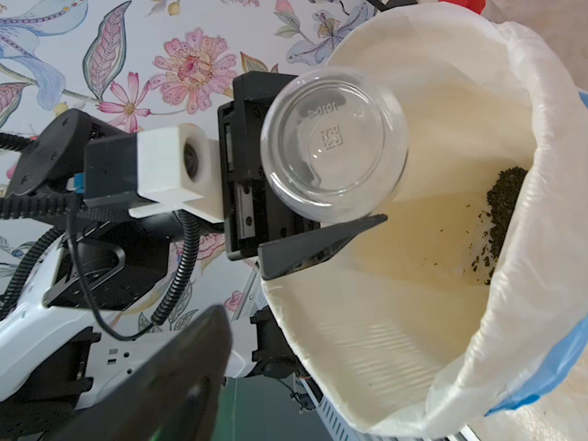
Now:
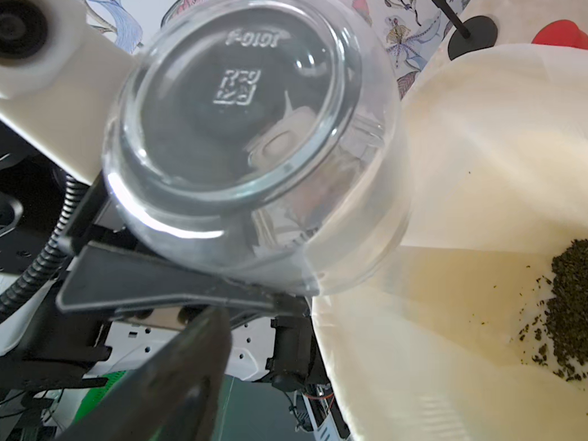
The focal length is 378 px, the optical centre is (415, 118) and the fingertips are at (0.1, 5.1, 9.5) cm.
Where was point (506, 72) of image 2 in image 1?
[387, 38]
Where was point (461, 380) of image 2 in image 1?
[409, 308]
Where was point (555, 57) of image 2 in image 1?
[417, 15]
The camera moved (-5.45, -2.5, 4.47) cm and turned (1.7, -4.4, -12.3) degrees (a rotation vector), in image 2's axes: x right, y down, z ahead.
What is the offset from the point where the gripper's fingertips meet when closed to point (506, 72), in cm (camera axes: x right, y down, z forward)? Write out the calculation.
Match in image 1: (387, 38)
Lens distortion: small
Without the rotation = (387, 38) rotated by (-1.7, 4.4, 12.3) degrees = (432, 49)
Shift in x = 432 − 506 = -74 px
Pixels from centre = 432 − 415 = 17 px
Depth = (focal length × move right − pixels from centre × move ahead) ÷ shift = (378 × (-5.45) − 17 × 4.47) ÷ (-74) = (-2060.1 − 75.99) ÷ (-74) = -2136.09 ÷ (-74) = 28.9 cm
Right of the camera ≈ 7.0 cm
Down from the camera ≈ -3.3 cm
Offset = (right, down, depth) − fingertips = (7.0, -3.3, 28.9) − (0.1, 5.1, 9.5) = (6.9, -8.4, 19.4) cm
Would closing now pinch that exact spot? no
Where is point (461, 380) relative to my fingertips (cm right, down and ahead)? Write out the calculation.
Match in image 1: (409, 308)
Lens distortion: small
Without the rotation = (409, 308) rotated by (-1.7, 4.4, 12.3) degrees = (396, 319)
Shift in x = 396 − 461 = -65 px
Pixels from centre = 396 − 415 = -19 px
Depth = (focal length × move right − pixels from centre × move ahead) ÷ shift = (378 × (-5.45) − (-19) × 4.47) ÷ (-65) = (-2060.1 − (-84.93)) ÷ (-65) = -1975.17 ÷ (-65) = 30.4 cm
Right of the camera ≈ 3.8 cm
Down from the camera ≈ 19.7 cm
Offset = (right, down, depth) − fingertips = (3.8, 19.7, 30.4) − (0.1, 5.1, 9.5) = (3.7, 14.6, 20.9) cm
Would closing now pinch that exact spot? no
